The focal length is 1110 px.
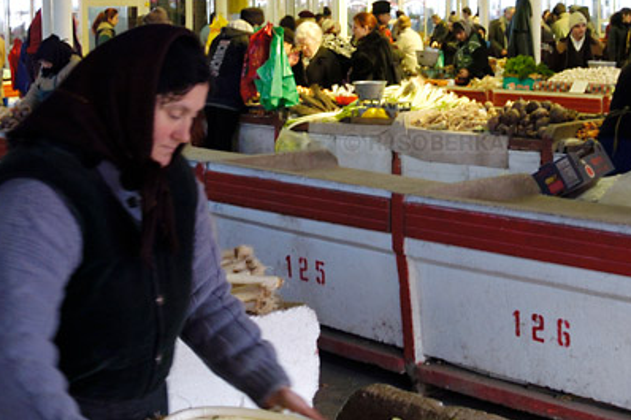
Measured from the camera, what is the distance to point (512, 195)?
18.3ft

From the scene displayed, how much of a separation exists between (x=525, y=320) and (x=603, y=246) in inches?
23.8

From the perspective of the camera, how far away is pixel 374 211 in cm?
559

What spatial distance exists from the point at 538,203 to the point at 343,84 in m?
6.85

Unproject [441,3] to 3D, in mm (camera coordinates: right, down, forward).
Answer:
(4086, -6679, 35589)

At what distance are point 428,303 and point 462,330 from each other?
236 millimetres

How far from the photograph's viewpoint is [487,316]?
5.21m

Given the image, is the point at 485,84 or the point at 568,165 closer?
the point at 568,165

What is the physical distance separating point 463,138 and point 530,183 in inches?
123

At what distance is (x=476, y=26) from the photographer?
664 inches

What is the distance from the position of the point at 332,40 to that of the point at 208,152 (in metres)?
7.64

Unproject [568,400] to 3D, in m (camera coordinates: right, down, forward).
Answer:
(1.13, 0.85, 4.93)

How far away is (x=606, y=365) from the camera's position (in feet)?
15.6

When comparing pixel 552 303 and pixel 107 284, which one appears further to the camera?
pixel 552 303

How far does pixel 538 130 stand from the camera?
846 centimetres

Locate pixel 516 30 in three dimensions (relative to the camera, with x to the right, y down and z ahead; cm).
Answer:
(282, -252, 1536)

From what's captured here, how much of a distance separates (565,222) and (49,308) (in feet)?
10.2

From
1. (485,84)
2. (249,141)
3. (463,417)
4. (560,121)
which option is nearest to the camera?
(463,417)

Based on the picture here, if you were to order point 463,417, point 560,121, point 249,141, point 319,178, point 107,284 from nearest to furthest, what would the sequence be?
point 107,284 → point 463,417 → point 319,178 → point 560,121 → point 249,141

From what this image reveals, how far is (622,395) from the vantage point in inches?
186

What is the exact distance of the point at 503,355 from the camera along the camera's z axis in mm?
5173

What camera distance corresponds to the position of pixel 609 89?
11.5 metres

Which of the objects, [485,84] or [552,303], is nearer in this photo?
[552,303]
